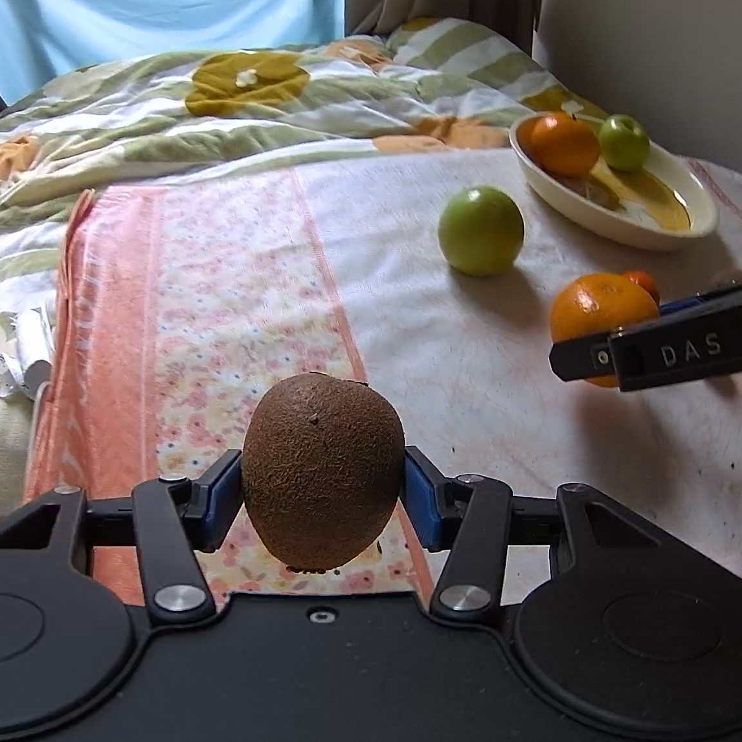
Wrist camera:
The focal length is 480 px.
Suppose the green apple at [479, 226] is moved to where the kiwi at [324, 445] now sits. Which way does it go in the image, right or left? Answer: left
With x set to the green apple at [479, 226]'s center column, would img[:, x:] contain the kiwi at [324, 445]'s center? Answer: no
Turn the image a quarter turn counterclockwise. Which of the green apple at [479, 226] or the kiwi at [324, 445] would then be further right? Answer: the kiwi
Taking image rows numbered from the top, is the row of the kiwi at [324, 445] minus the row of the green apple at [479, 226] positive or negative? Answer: positive
